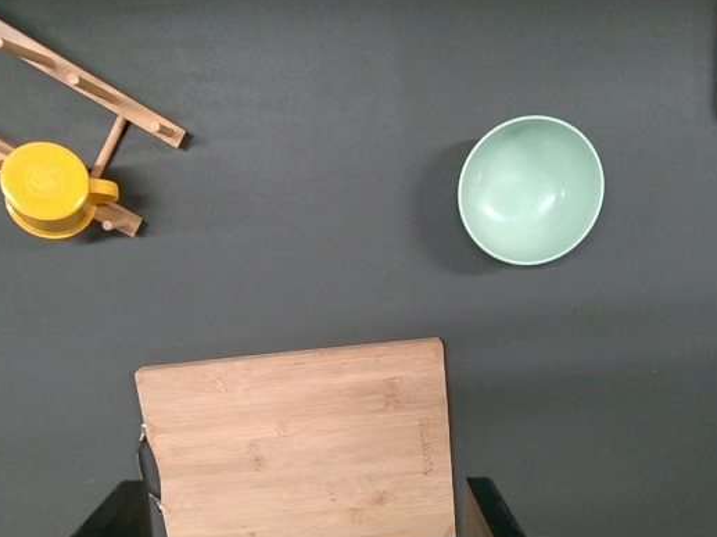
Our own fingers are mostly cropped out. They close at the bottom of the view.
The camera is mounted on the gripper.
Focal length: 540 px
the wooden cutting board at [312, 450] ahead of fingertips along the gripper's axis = 41.7 centimetres
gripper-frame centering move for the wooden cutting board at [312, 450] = 2.3 centimetres left / 12.9 centimetres down
